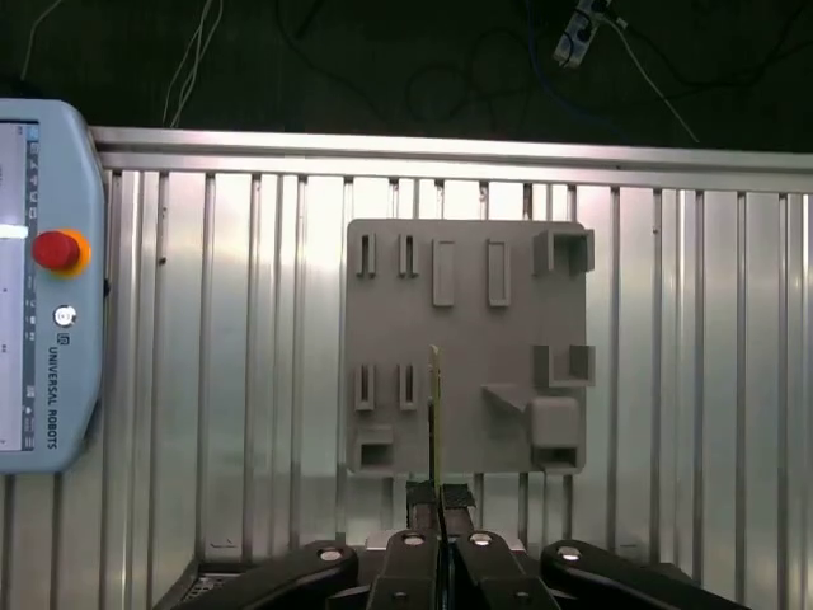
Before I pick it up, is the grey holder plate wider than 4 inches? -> yes
